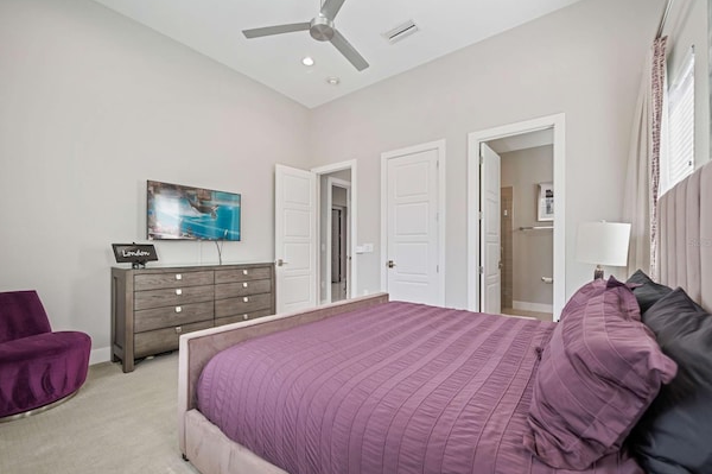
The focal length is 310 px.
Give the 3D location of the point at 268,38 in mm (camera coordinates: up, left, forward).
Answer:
(2151, 952, 3448)

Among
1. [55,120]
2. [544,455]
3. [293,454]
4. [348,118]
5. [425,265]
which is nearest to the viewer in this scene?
[544,455]

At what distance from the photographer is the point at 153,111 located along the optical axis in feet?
10.9

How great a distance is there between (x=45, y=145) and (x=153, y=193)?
2.82 feet

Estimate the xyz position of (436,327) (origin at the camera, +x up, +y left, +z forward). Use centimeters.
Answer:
(-53, -47, 186)

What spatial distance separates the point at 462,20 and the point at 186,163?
3283 mm

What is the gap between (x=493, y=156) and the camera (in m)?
3.82

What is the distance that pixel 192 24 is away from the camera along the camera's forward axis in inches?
128

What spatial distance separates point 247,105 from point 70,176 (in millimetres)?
2205

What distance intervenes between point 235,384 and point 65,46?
3.44 m

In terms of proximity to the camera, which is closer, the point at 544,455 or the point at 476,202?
the point at 544,455

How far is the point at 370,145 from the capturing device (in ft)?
14.4

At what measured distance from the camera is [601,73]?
2.84 meters

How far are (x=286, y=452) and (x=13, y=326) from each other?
8.40 feet

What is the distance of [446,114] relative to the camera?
373 centimetres

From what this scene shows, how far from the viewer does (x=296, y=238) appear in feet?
15.2

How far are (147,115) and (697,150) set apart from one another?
172 inches

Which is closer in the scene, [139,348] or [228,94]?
[139,348]

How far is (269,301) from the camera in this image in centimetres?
388

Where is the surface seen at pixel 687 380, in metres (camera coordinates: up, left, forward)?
(-0.32, -0.73, 0.70)

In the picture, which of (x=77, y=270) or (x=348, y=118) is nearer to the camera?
(x=77, y=270)

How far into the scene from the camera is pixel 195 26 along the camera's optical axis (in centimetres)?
330

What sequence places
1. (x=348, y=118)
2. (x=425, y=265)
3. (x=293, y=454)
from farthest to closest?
(x=348, y=118) > (x=425, y=265) > (x=293, y=454)
